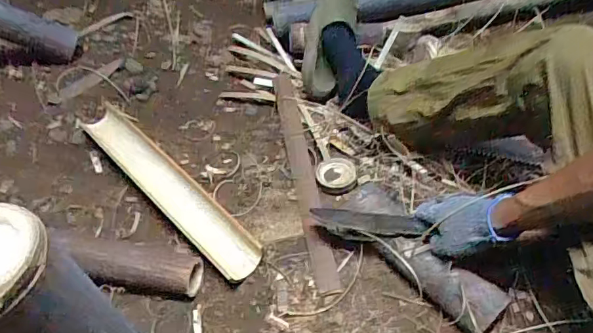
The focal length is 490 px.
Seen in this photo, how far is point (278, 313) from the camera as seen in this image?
73.9cm

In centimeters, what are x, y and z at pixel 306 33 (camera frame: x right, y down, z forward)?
(2.1, -27.6, 101.5)

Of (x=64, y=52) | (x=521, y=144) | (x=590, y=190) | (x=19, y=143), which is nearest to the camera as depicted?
(x=590, y=190)

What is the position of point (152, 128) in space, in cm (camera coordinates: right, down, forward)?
(-29.9, -8.0, 102.1)

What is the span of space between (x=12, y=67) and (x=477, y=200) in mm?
1058

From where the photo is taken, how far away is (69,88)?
1.071 m

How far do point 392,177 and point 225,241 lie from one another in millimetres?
306

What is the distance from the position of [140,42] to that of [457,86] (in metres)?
0.763

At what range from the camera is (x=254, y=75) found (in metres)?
1.055

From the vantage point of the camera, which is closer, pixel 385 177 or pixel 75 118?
pixel 385 177

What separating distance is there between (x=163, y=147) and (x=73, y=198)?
0.630ft

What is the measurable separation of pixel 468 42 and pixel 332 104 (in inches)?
14.13

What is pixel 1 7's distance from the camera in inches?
41.40

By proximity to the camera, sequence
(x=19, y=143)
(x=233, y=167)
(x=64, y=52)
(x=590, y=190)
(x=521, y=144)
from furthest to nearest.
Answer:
(x=64, y=52) → (x=19, y=143) → (x=233, y=167) → (x=521, y=144) → (x=590, y=190)

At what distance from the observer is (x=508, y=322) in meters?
0.683

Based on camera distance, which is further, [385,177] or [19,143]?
[19,143]

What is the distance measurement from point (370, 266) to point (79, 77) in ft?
2.465

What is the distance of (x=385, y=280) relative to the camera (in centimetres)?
74.8

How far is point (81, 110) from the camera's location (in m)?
1.043

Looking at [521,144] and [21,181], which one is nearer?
[521,144]

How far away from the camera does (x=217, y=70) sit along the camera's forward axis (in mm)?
1097

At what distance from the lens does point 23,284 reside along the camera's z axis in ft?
0.901

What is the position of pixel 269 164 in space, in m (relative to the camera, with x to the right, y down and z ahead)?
(-0.051, -0.004, 0.913)
